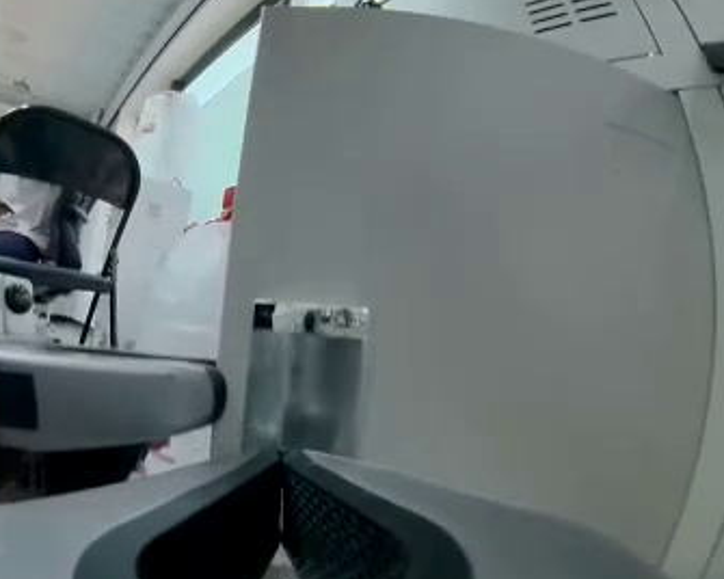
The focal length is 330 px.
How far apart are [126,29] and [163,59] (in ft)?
1.36

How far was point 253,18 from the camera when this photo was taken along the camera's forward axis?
5.861 ft

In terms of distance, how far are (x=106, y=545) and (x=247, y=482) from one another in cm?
4.2

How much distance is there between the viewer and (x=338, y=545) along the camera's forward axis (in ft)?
0.24

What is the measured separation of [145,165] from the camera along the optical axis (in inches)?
41.27

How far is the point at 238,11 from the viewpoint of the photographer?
175.3 centimetres

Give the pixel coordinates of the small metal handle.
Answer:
(312, 372)

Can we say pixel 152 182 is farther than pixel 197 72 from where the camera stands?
No

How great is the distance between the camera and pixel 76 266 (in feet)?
3.11

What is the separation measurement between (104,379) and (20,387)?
0.083 ft

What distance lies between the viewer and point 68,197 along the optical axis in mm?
918

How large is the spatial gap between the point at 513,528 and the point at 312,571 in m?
0.06

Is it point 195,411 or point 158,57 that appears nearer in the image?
point 195,411

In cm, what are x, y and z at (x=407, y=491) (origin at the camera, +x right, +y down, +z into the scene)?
(1.4, 5.3, 7.9)

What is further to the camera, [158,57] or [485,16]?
[158,57]

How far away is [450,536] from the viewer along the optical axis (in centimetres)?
6.0

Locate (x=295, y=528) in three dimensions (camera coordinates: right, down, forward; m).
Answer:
(-0.018, 0.078, 0.090)

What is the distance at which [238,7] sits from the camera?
1.72m
